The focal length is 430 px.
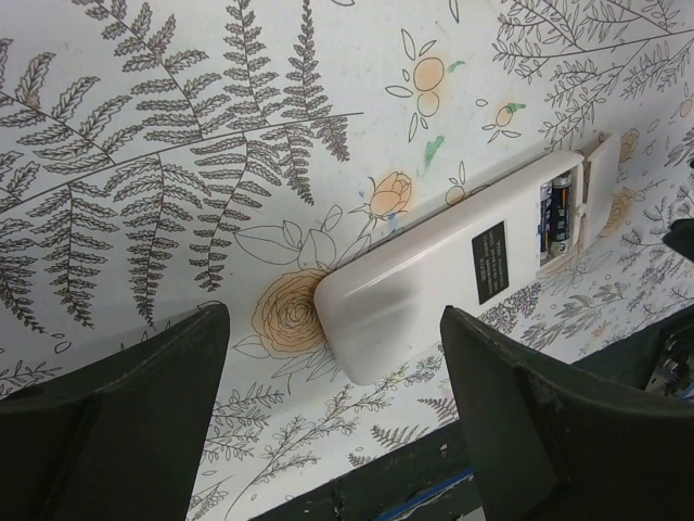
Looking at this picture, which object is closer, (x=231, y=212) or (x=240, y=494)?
(x=231, y=212)

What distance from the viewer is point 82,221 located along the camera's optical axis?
118 millimetres

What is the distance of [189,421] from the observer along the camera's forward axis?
0.11m

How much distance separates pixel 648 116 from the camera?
0.21 meters

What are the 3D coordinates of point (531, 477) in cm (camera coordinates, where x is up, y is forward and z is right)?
(-4.1, 8.1, 3.7)

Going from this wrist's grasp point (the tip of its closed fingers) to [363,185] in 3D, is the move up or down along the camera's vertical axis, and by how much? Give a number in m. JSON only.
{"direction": "up", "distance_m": 0.047}

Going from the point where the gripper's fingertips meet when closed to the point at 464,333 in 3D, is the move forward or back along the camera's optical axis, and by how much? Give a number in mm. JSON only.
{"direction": "back", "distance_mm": 26}

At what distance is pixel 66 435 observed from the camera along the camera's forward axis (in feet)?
0.20

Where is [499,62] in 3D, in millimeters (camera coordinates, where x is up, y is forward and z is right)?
(75, 157, 60)

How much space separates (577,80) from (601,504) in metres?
0.17

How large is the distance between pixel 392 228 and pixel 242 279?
6.1 centimetres

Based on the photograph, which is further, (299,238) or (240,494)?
(240,494)

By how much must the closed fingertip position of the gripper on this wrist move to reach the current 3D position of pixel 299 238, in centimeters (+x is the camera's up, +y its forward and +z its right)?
(2.7, 0.2, -1.2)

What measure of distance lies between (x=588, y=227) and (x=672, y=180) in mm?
96

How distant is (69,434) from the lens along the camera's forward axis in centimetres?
6.3

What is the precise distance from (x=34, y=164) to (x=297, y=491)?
0.19m

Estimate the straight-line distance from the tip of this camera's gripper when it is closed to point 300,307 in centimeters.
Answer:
2.1

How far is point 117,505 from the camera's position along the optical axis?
0.257ft

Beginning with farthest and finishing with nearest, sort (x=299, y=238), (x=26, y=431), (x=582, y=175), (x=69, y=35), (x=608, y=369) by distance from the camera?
(x=608, y=369) > (x=582, y=175) > (x=299, y=238) > (x=69, y=35) > (x=26, y=431)

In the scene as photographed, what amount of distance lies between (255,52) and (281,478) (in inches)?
7.32

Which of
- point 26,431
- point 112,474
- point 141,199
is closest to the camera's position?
point 26,431

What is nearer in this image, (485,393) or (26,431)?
(26,431)

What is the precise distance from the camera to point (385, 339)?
0.550 feet

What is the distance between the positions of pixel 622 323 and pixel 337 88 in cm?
28.5

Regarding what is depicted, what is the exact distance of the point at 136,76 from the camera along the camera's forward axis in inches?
4.27

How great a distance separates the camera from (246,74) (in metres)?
0.12

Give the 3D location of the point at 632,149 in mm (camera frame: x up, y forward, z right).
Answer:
(60, 218, 152)
